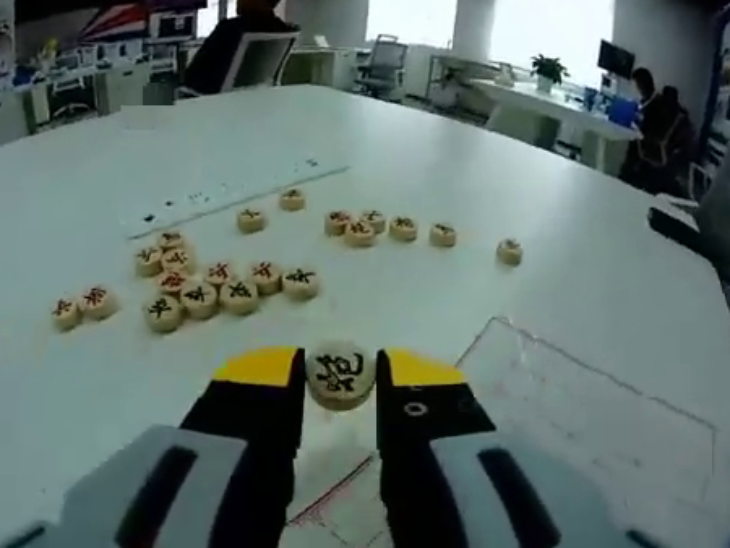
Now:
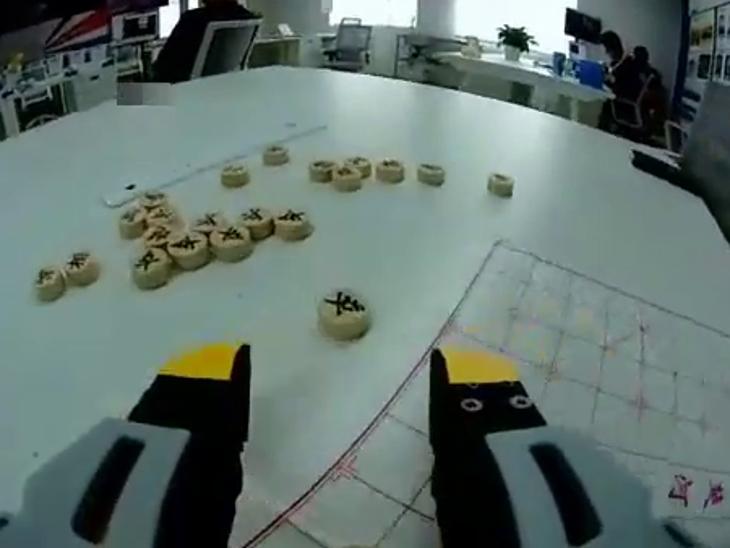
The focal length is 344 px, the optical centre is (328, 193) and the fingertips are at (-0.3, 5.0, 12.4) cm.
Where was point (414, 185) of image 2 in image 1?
[425, 246]
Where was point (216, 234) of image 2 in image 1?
[226, 288]
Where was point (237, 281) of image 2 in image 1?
[244, 335]
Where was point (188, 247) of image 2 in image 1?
[199, 299]
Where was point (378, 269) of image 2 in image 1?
[376, 336]
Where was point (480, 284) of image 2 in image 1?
[469, 362]
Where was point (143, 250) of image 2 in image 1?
[157, 295]
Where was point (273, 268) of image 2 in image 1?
[278, 327]
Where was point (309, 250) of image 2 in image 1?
[313, 312]
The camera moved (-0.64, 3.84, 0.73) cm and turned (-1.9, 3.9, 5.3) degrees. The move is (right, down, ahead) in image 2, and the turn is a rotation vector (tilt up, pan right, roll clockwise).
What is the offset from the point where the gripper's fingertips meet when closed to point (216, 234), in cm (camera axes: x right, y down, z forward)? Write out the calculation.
In image 1: (226, 288)
Lens distortion: too large to triangulate
Estimated depth ~ 21.6 cm
Right of the camera ~ -7.4 cm
Down from the camera ~ 2.7 cm
Offset = (right, down, depth) - fingertips = (-7.4, 2.7, 21.6) - (-0.3, 5.0, 12.4) = (-7.1, -2.3, 9.2) cm
Between the fingers? no
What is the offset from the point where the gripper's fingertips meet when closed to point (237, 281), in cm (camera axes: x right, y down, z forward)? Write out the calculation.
In image 1: (244, 335)
Lens distortion: too large to triangulate
Estimated depth ~ 19.4 cm
Right of the camera ~ -5.4 cm
Down from the camera ~ 5.2 cm
Offset = (right, down, depth) - fingertips = (-5.4, 5.2, 19.4) - (-0.3, 5.0, 12.4) = (-5.1, 0.2, 7.0) cm
Between the fingers? no
